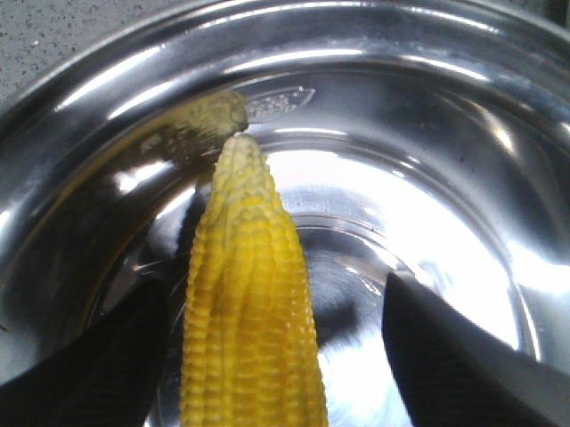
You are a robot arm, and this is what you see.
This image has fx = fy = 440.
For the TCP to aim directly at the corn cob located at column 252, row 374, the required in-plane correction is 7 mm left and 23 mm down.
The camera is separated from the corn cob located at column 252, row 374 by 127 mm.
